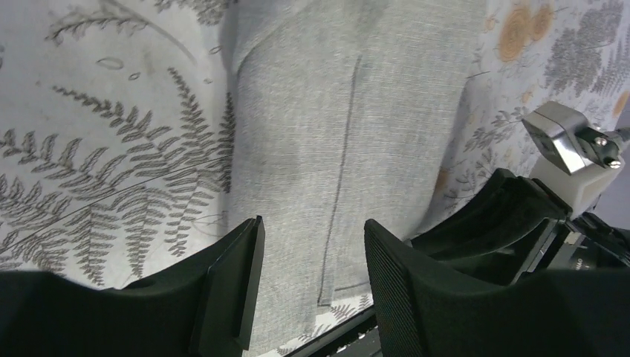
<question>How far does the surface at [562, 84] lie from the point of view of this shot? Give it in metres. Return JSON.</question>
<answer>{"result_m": 0.356}</answer>
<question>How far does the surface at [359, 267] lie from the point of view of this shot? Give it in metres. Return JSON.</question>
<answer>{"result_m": 0.260}</answer>
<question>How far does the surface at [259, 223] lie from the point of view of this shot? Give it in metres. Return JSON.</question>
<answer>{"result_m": 0.144}</answer>
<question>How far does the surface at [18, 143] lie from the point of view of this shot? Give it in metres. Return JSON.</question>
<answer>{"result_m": 0.123}</answer>
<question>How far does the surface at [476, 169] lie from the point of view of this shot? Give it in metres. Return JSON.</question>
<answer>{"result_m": 0.322}</answer>
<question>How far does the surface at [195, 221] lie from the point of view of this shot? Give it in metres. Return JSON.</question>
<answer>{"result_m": 0.176}</answer>
